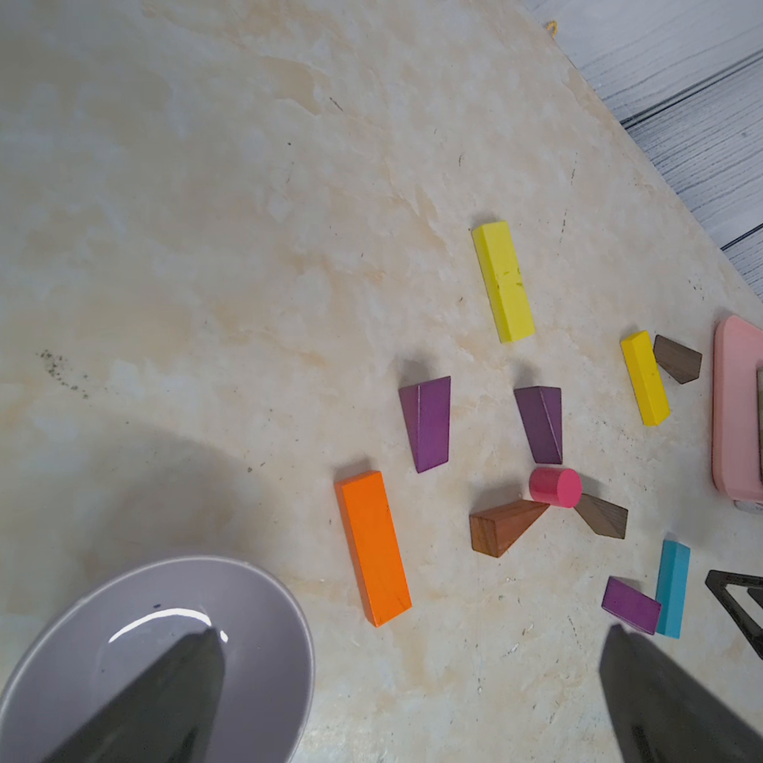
**If the picture were mirrored vertically, on which side of the pink cylinder at (552, 483) would the orange bar at (362, 491) show up, right or left?**
left

**In a copy of this image mirrored top-to-bottom, is the orange bar at (362, 491) to the left or right of the pink cylinder at (552, 483)?**
left

